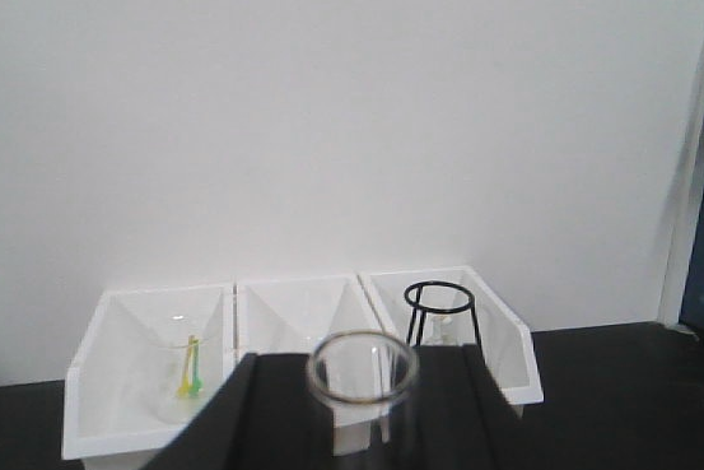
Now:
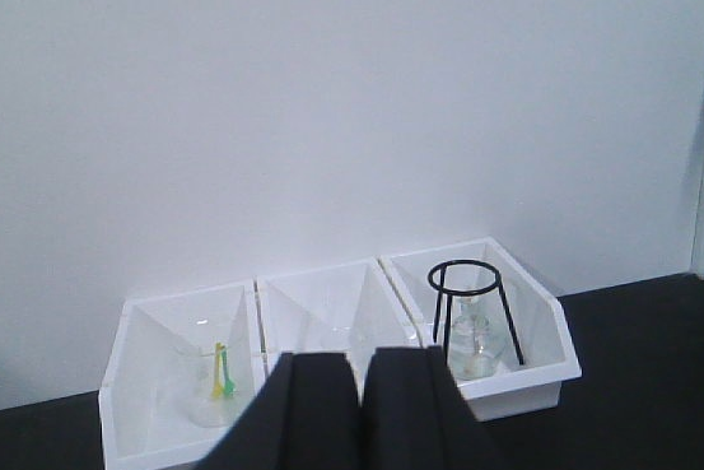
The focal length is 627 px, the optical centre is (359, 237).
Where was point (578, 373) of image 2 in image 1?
[540, 399]
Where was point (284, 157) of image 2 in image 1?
[277, 165]
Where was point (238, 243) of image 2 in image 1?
[223, 245]
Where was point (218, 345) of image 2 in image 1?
[191, 339]
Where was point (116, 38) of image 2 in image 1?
[129, 33]
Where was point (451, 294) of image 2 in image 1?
[424, 311]
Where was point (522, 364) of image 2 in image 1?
hidden
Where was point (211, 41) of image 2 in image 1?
[220, 46]
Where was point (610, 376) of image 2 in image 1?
[571, 408]
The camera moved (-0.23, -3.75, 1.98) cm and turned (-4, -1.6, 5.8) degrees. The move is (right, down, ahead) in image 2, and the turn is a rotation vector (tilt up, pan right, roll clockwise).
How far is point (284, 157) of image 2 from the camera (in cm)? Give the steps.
In image 1: (277, 165)
Lens distortion: small
With the camera's turn undone = (277, 165) rotated by (4, 1.6, -5.8) degrees = (285, 128)
Parallax in y = 128 − 157 = -29 px
Pixels from centre = 128 − 237 = -109 px
Depth = (focal length × move down − pixels from centre × move ahead) / parallax = (627 × (-3.75) − (-109) × 1.98) / (-29) = (-2351.25 − (-215.82)) / (-29) = -2135.43 / (-29) = 73.6 cm
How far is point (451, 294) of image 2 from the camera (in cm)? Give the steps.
In image 1: (424, 311)
Lens distortion: small
With the camera's turn undone = (424, 311) rotated by (4, 1.6, -5.8) degrees = (446, 259)
Parallax in y = 259 − 294 = -35 px
Pixels from centre = 259 − 237 = 22 px
Depth = (focal length × move down − pixels from centre × move ahead) / parallax = (627 × (-3.75) − 22 × 1.98) / (-35) = (-2351.25 − 43.56) / (-35) = -2394.81 / (-35) = 68.4 cm
